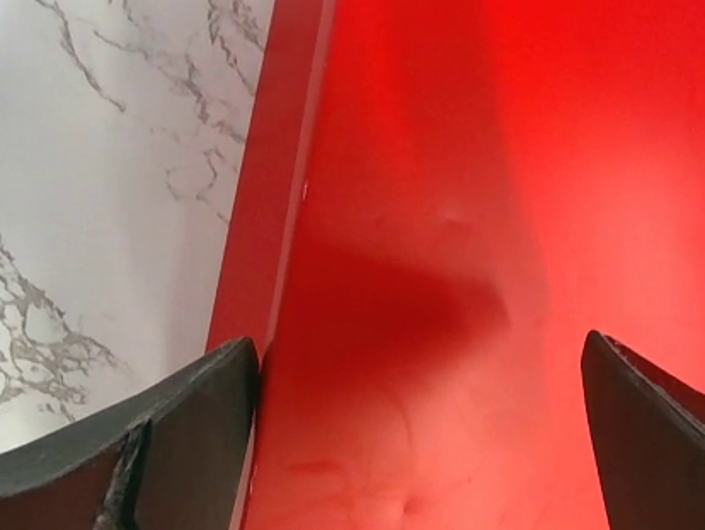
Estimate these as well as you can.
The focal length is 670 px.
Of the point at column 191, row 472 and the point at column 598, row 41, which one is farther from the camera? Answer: point at column 598, row 41
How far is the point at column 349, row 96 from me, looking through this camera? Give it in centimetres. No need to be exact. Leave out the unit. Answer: 15
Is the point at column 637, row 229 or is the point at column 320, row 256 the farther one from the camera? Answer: point at column 637, row 229
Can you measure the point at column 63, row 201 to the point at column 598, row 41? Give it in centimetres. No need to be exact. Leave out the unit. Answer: 15
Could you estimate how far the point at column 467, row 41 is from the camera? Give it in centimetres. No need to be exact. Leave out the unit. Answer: 15
